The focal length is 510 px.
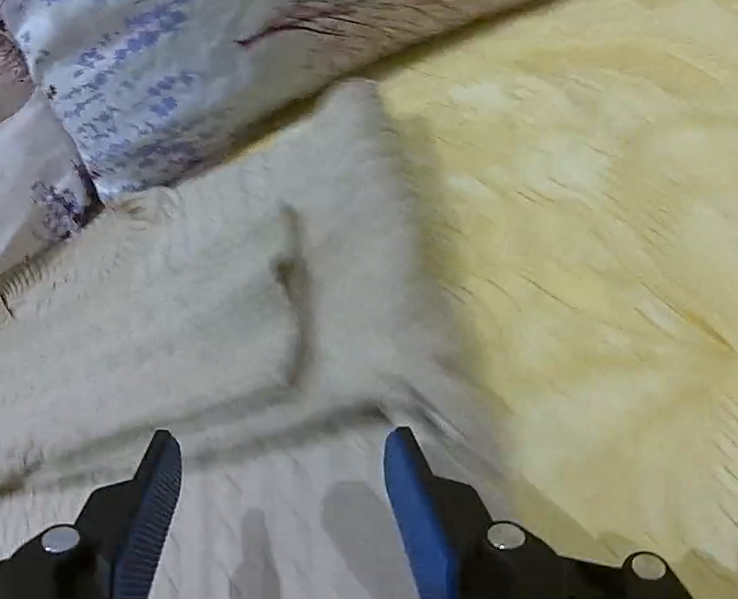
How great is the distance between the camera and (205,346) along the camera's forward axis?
7.55 inches

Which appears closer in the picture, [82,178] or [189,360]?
[189,360]

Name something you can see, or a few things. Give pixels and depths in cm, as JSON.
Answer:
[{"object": "sweater", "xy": [139, 359], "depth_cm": 20.8}, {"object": "sleeve", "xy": [252, 292], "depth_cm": 19.2}]

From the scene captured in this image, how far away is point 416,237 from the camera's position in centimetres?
17.2

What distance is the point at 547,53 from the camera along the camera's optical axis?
21.9 cm

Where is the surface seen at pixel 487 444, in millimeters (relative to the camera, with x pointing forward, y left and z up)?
(133, -34, -40)

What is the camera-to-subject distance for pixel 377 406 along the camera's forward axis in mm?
151

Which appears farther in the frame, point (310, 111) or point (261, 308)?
point (310, 111)

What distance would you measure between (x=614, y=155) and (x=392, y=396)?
0.415 feet

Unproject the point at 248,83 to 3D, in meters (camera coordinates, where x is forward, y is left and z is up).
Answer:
(0.255, 0.063, 0.121)

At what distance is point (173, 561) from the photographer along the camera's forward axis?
6.25 inches

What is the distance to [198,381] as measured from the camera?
0.188 m

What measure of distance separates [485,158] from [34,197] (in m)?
0.307

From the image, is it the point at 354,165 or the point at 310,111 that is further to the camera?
the point at 310,111

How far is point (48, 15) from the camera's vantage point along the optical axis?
0.213 metres

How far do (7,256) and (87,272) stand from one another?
94mm

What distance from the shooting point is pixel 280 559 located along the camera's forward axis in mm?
145

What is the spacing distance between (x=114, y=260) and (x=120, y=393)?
0.403 feet
